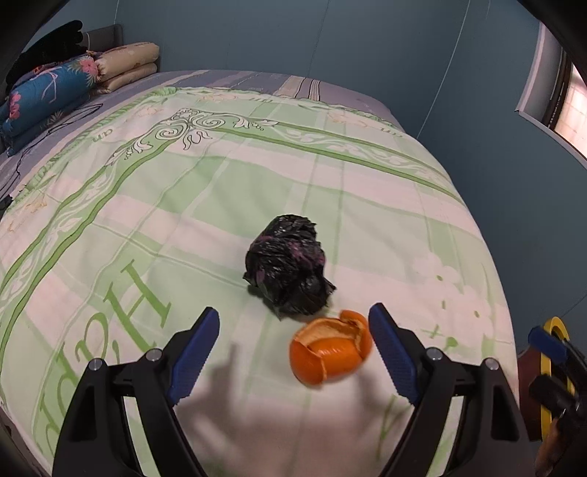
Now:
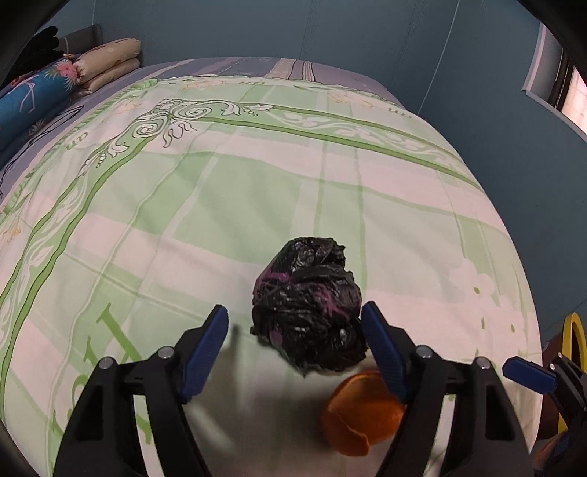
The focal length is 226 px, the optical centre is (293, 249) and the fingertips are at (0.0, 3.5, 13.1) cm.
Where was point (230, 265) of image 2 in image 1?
[231, 238]
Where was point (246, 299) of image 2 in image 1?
[241, 260]
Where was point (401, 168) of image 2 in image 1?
[381, 178]
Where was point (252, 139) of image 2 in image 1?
[257, 149]
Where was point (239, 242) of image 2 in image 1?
[239, 223]
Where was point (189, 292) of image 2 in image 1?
[199, 254]
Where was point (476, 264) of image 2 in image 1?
[442, 257]
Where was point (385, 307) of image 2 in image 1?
[351, 279]
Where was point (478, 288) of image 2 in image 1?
[441, 277]
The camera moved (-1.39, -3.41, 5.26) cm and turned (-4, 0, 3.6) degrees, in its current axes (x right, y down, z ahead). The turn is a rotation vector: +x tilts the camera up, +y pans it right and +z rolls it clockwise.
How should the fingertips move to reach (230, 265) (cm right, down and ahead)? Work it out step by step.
Same point in image 1: (231, 238)
Lens distortion: small
Corrected for the turn = (231, 238) rotated by (4, 0, -3.6) degrees = (230, 226)
Shift in y = 226 - 265 = -39 px
Pixels from centre = 226 - 249 = -23 px
Depth = (focal length * move down - pixels from centre * move ahead) / shift = (226 * (-3.41) - (-23) * 5.26) / (-39) = (-770.66 - (-120.98)) / (-39) = -649.68 / (-39) = 16.7 cm
Right of the camera ~ -4.8 cm
Down from the camera ~ 1.3 cm
From the fingertips = (right, down, depth) - fingertips = (-4.8, 1.3, 16.7) - (0.0, 3.5, 13.1) = (-4.8, -2.2, 3.6) cm
Would closing now pinch that exact spot? no
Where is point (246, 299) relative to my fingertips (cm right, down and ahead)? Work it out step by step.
Same point in image 1: (241, 260)
Lens distortion: small
Corrected for the turn = (241, 260) rotated by (4, 0, -3.6) degrees = (241, 247)
Shift in y = 247 - 299 = -52 px
Pixels from centre = 247 - 249 = -2 px
Depth = (focal length * move down - pixels from centre * move ahead) / shift = (226 * (-3.41) - (-2) * 5.26) / (-52) = (-770.66 - (-10.52)) / (-52) = -760.14 / (-52) = 14.6 cm
Right of the camera = (x - centre x) * depth / focal length = (246 - 293) * 14.6 / 226 = -3.0 cm
Down from the camera = (y - centre y) * depth / focal length = (299 - 249) * 14.6 / 226 = 3.2 cm
From the fingertips = (right, down, depth) - fingertips = (-3.0, 3.2, 14.6) - (0.0, 3.5, 13.1) = (-3.0, -0.3, 1.5) cm
Would closing now pinch that exact spot? no
